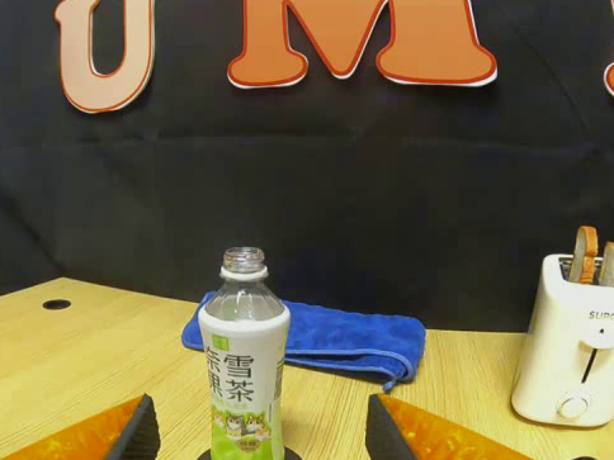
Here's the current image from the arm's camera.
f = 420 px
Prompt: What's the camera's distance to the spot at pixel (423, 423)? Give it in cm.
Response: 12.1cm

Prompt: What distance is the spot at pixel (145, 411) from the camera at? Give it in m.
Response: 0.123m

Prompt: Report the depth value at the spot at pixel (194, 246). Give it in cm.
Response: 63.3cm

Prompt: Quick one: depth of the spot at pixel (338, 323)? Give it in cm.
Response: 49.5cm

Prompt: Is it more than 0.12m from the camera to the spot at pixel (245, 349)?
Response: Yes

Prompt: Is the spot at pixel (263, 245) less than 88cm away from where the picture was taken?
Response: Yes

